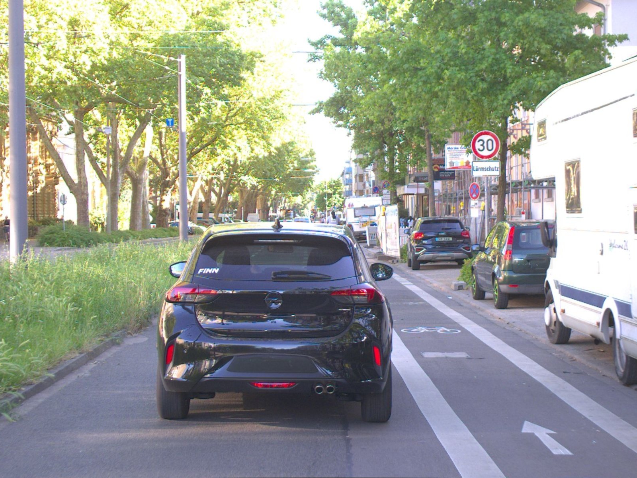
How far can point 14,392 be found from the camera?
1072cm

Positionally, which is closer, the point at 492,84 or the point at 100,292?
the point at 100,292

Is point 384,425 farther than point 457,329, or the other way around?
point 457,329

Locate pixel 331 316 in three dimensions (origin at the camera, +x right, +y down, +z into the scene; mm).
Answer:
(85, 508, 9048)

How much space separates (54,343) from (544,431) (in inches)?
221

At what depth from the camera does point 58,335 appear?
1422 centimetres

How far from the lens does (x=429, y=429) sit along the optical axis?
10311mm

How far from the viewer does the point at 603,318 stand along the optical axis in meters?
13.1

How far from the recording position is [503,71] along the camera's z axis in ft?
90.3

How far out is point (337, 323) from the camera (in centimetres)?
901

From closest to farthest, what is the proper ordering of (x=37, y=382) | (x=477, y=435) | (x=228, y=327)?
(x=228, y=327) < (x=477, y=435) < (x=37, y=382)

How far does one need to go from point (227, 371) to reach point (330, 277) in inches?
37.8

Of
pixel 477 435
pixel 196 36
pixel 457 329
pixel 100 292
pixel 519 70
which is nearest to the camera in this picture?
pixel 477 435

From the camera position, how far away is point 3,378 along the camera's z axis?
10.5m

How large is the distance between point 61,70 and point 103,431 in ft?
206

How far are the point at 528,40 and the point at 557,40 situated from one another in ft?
3.62

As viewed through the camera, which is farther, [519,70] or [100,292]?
[519,70]

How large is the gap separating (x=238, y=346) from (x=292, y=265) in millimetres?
724

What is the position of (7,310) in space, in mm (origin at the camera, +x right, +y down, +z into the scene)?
(-2784, 639, 12213)

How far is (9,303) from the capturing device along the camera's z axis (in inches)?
545

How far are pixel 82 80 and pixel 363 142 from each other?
17126 millimetres

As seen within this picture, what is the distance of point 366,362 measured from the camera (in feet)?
29.7

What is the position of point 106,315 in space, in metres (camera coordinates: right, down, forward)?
(-2.47, 0.89, 15.88)
